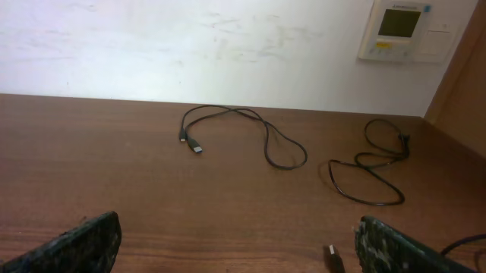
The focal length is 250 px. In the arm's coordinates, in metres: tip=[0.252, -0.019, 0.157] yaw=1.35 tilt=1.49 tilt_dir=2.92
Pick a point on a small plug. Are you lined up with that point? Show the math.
Small plug: pixel (193, 143)
Spot straight below the gripper: below the picture
Offset right in the picture ≈ -0.077 m
Offset up in the picture ≈ 0.317 m
Picture right, in the arm's axes = (cos(yaw), sin(yaw)) = (cos(1.35), sin(1.35)) = (0.219, 0.976)
Picture up, in the arm's axes = (-sin(yaw), cos(yaw)) = (-0.976, 0.219)
Move = offset right × picture right + offset up × picture up = -0.077 × (0.219, 0.976) + 0.317 × (-0.976, 0.219) = (-0.326, -0.006) m
New position = tip + move = (0.252, -0.019) + (-0.326, -0.006) = (-0.074, -0.025) m
Length of the move = √((-0.326)² + (-0.006)²) = 0.326 m
Lined up (within 0.02 m)? 0.326 ≥ 0.02, so no
